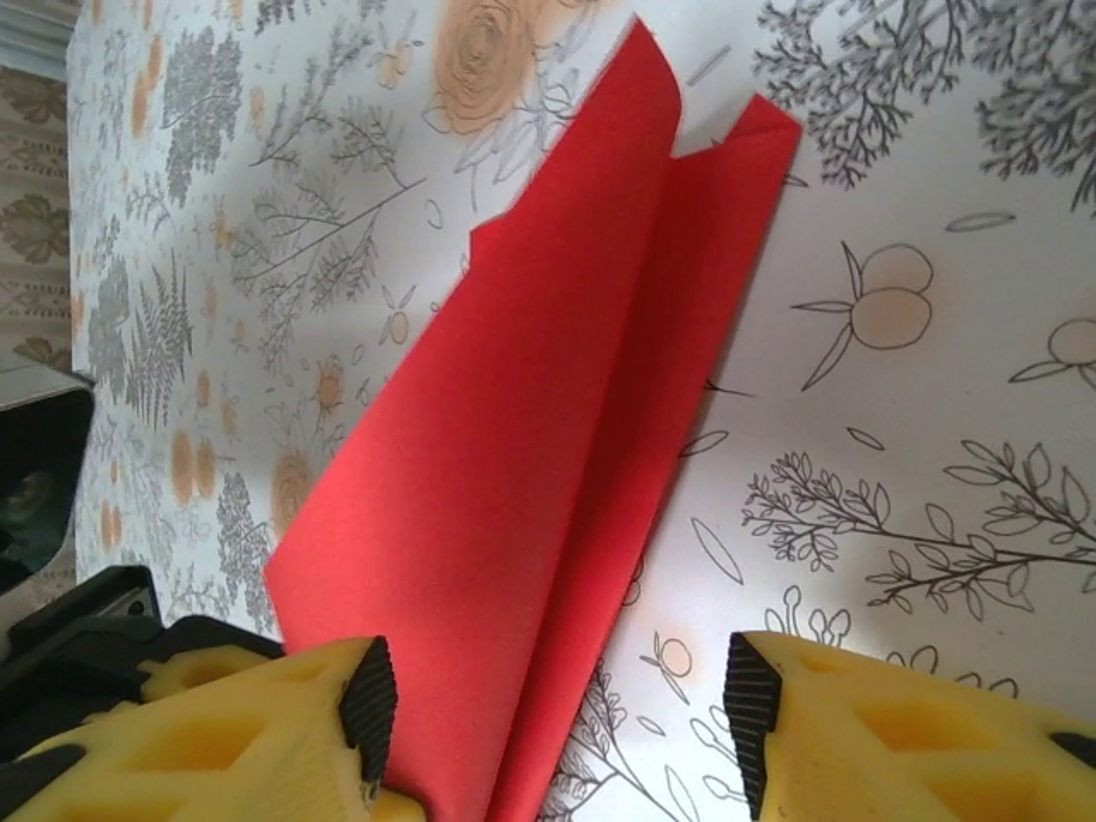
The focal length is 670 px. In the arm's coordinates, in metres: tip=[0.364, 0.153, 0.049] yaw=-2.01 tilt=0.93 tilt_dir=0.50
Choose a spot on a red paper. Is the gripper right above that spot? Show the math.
Red paper: at (473, 530)
Spot straight below the gripper: (710, 617)
Offset right in the image ≈ -0.025 m
Offset up in the image ≈ 0.017 m
Image right, in the arm's axes = (cos(yaw), sin(yaw)) = (cos(-2.01), sin(-2.01)) = (-0.425, -0.905)
Image up, in the arm's axes = (-sin(yaw), cos(yaw)) = (0.905, -0.425)
Move = offset right × image right + offset up × image up = -0.025 × (-0.425, -0.905) + 0.017 × (0.905, -0.425) = (0.026, 0.015) m
Target = tip + move = (0.364, 0.153) + (0.026, 0.015) = (0.390, 0.168) m
Length of the move = √(0.026² + 0.015²) = 0.030 m
Lined up (within 0.02 m)? 0.030 ≥ 0.02, so no
